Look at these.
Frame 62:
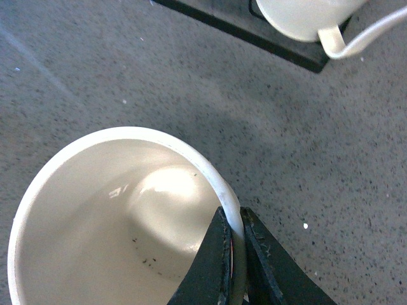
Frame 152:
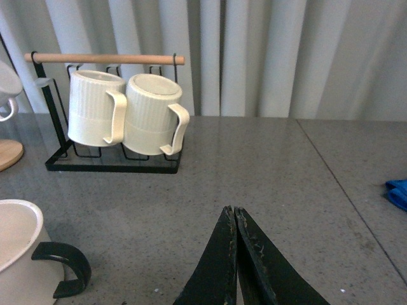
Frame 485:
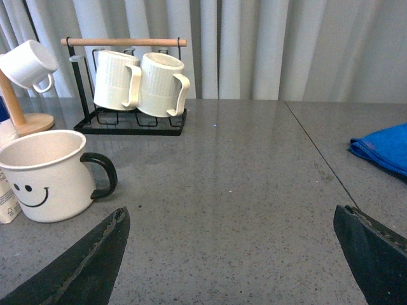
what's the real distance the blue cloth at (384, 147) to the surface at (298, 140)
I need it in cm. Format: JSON {"answer_cm": 14.7}
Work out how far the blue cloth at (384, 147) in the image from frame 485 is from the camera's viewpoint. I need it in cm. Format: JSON {"answer_cm": 42.8}
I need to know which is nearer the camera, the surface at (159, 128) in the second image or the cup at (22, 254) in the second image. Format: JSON {"answer": "cup at (22, 254) in the second image"}
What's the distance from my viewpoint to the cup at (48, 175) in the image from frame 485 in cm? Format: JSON {"answer_cm": 27.1}
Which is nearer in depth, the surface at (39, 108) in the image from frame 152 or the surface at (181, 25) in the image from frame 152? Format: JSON {"answer": "surface at (181, 25) in the image from frame 152"}
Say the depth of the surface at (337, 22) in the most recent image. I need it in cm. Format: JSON {"answer_cm": 66.5}
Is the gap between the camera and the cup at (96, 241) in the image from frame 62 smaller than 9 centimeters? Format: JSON {"answer": false}
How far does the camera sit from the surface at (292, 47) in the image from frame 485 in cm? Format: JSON {"answer_cm": 68.7}
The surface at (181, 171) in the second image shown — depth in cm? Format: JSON {"answer_cm": 43.8}
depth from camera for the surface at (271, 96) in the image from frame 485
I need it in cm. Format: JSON {"answer_cm": 74.8}
